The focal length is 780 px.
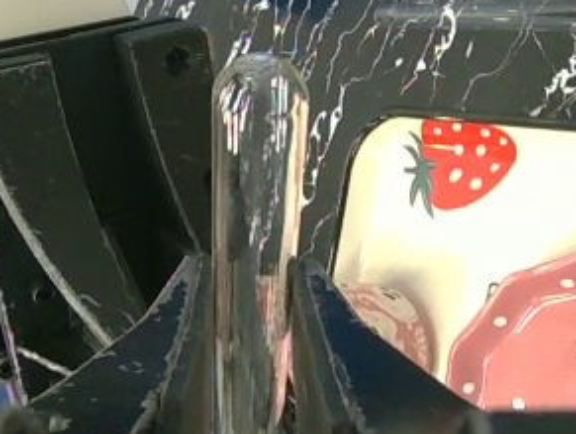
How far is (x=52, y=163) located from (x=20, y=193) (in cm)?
1.0

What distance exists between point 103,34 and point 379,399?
0.144 m

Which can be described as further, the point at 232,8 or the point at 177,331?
the point at 232,8

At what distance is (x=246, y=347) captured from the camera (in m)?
0.155

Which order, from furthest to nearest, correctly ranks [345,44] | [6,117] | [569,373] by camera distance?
[345,44]
[569,373]
[6,117]

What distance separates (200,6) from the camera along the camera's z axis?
0.742 meters

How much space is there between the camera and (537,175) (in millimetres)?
431

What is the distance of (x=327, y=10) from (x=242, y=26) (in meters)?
0.113

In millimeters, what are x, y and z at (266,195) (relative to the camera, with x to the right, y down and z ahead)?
(-4, -4, 134)

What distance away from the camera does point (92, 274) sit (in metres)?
0.179

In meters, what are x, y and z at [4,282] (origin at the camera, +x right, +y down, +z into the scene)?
(-0.072, 0.017, 0.197)

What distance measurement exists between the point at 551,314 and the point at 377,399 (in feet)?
1.149

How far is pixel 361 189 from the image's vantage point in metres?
0.530

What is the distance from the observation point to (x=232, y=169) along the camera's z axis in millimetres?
135

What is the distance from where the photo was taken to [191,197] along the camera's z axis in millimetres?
195

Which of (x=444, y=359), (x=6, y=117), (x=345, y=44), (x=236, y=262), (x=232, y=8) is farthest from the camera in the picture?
(x=232, y=8)

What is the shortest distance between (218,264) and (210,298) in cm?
2.0

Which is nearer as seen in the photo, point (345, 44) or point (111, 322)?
point (111, 322)

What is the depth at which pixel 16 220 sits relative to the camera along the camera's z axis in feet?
0.582

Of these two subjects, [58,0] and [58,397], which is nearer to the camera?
[58,397]

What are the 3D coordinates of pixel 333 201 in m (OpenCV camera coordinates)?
(0.033, -0.012, 0.566)

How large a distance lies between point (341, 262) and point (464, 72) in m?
0.151

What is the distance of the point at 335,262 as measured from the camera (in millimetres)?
536
